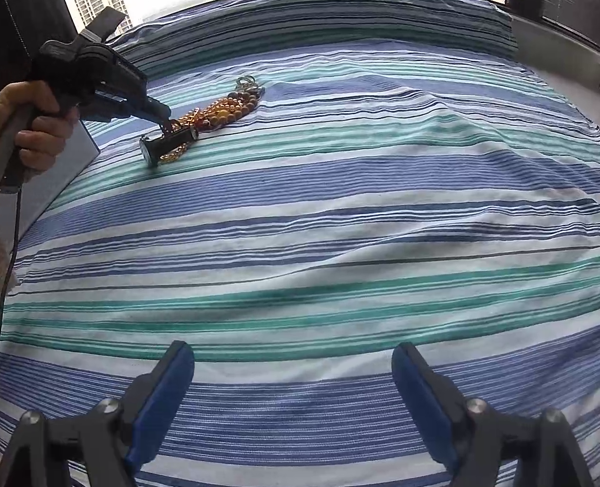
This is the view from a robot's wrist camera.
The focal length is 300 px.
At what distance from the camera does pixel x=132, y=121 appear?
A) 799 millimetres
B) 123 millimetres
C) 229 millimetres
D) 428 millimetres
D) 428 millimetres

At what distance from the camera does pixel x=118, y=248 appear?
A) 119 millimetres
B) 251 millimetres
B) 251 millimetres

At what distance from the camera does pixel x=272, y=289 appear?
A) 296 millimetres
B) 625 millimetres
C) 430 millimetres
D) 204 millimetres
D) 204 millimetres

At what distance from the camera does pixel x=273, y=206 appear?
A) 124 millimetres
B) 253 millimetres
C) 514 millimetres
B) 253 millimetres

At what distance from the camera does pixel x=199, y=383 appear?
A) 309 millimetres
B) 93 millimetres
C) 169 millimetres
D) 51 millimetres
C) 169 millimetres

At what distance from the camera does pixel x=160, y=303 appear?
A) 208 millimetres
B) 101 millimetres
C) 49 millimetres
A) 208 millimetres

